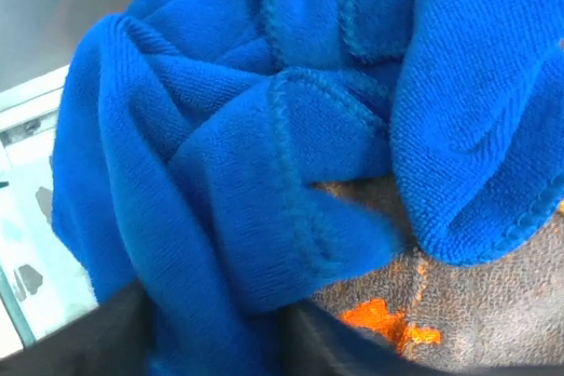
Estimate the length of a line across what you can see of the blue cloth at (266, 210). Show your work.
Real span ≈ 14.7 cm
Endpoints: (53, 210), (552, 210)
Span in pixels = 552 − 53 = 499 px
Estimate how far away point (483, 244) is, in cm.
11.0
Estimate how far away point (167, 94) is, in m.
0.127
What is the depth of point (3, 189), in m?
0.230
